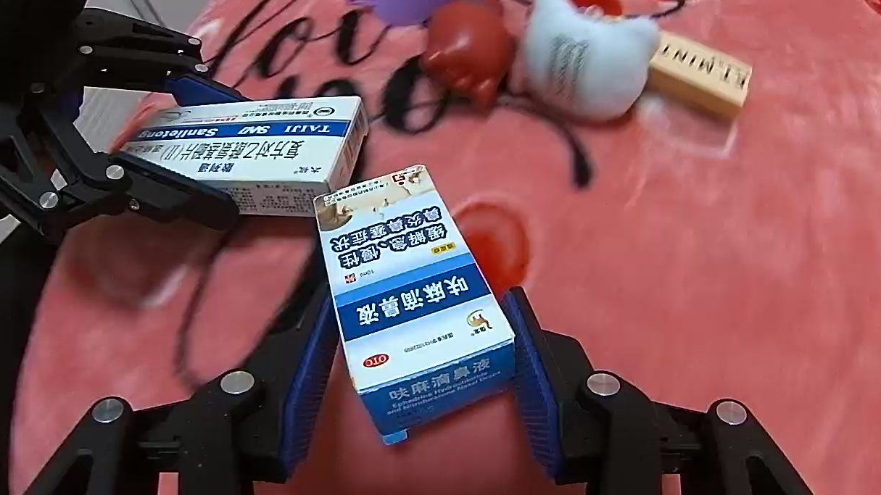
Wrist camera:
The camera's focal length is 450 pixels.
- To group a napkin with the wooden block located at (699, 77), which side of the photo, left or right, should it be placed on?
- Right.
- Trimming one side off the image so that the wooden block located at (699, 77) is cut out, which side goes, the right or left?
- Right.
